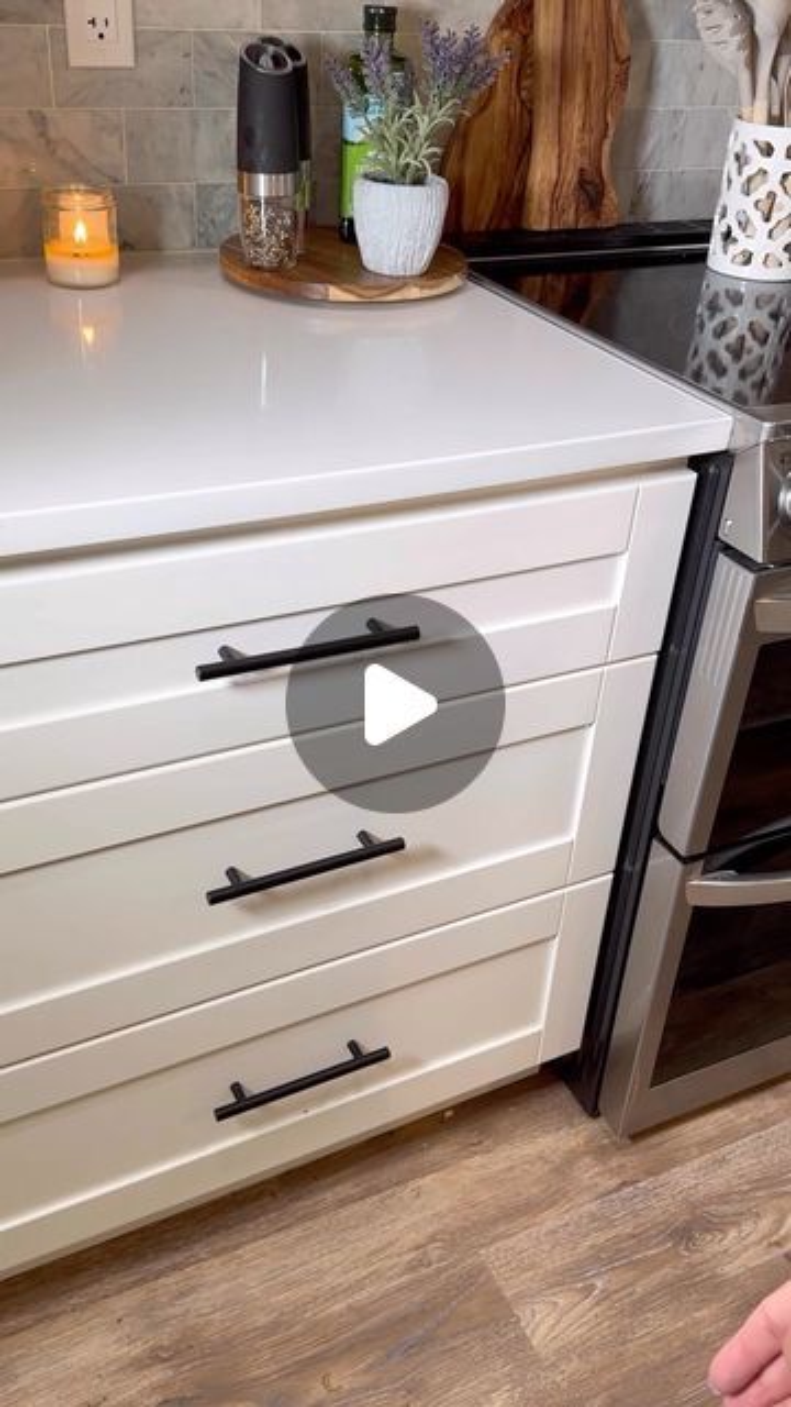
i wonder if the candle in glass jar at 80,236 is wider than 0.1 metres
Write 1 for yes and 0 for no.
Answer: 0
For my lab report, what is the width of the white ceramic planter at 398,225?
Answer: 0.08 metres or so.
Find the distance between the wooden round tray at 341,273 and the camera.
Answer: Maybe 1.69 metres.
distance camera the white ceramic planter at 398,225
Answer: That's 1.66 metres.
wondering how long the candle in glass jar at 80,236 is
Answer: It's about 0.09 metres long.
